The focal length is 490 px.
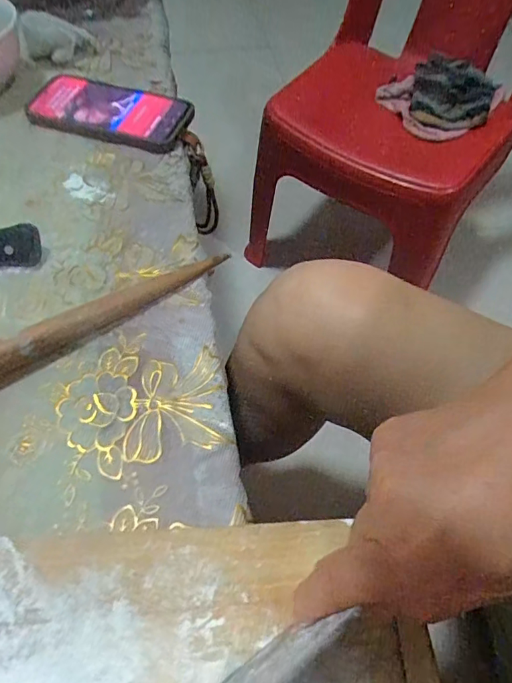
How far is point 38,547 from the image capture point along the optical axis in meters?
0.270

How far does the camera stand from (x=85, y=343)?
37.2 centimetres

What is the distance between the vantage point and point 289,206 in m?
0.877

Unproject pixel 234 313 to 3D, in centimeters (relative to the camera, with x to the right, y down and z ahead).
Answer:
(-4.7, -6.1, 108.7)

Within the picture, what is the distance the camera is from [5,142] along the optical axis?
1.581 ft

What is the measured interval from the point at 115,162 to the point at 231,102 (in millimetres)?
373

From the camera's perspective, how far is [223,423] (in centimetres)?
34.1

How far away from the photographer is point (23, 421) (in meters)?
0.335

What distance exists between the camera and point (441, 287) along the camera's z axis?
3.567 ft

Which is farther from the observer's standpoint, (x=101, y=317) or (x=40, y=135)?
(x=40, y=135)

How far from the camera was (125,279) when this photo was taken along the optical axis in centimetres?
40.4

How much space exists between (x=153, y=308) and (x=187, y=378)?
0.069 meters

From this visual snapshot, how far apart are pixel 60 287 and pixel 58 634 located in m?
0.247

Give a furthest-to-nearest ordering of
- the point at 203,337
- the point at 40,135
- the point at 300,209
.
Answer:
the point at 300,209, the point at 40,135, the point at 203,337

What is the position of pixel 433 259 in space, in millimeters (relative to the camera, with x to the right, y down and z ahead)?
(349, -160, 966)

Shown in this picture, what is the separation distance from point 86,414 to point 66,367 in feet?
0.140

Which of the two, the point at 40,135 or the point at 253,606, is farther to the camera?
the point at 40,135

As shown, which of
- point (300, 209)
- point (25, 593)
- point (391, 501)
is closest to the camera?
point (391, 501)

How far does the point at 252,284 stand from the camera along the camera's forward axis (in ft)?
3.430

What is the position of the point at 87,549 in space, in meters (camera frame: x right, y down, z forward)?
(-0.093, 0.115, 0.271)

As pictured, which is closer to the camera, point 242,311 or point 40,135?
point 40,135

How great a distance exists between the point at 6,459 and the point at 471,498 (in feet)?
0.920

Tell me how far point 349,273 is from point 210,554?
0.723 ft
